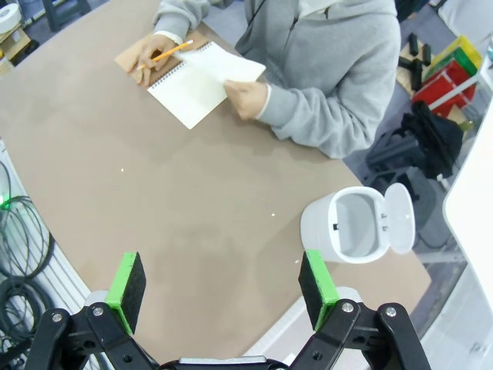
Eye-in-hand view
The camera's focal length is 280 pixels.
The white bin located at [353, 225] has a width of 13.4 cm.
From where the picture was taken, the pencil located at [168, 53] is about 55.5 cm away.
The camera sees the white bin located at [353, 225] at a depth of 56.8 cm.
